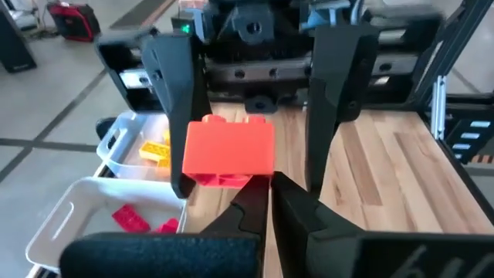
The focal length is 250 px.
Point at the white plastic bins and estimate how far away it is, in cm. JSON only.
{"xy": [54, 225], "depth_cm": 36.5}
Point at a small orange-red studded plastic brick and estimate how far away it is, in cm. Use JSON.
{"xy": [229, 150], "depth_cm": 10.2}
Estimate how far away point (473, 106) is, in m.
0.66
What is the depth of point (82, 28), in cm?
289.5
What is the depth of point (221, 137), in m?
0.10
